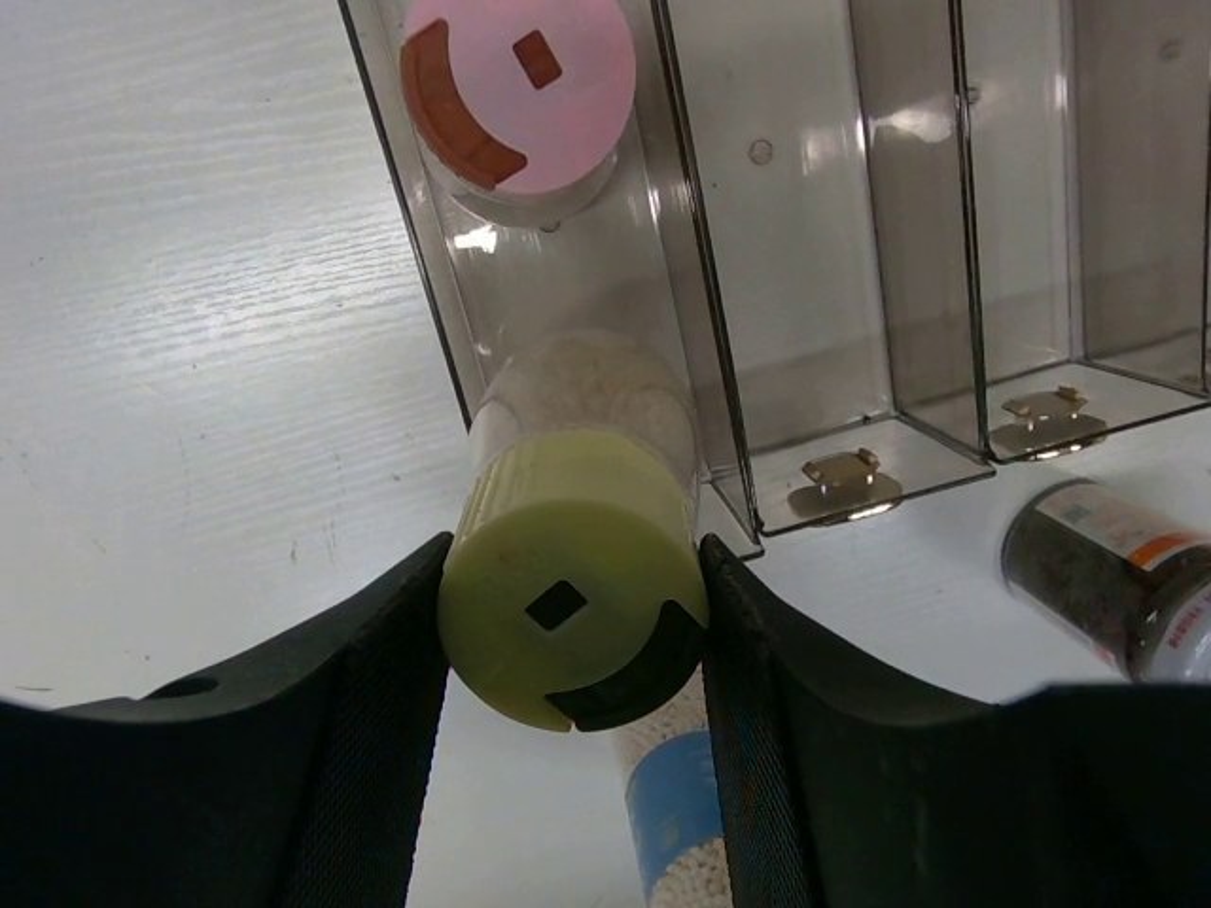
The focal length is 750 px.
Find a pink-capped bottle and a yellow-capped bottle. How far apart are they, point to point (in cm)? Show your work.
Pink-capped bottle: at (521, 76), depth ≈ 14.5 cm
Yellow-capped bottle: at (568, 606), depth ≈ 12.1 cm
Difference across the image ≈ 10.0 cm
Depth difference = 14.5 - 12.1 = 2.4 cm
Total distance = sqrt(difference across the image^2 + depth difference^2) = sqrt(10.0^2 + 2.4^2) = 10.3 cm
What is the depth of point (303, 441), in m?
0.27
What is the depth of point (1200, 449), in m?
0.32
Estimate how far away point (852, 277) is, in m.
0.28
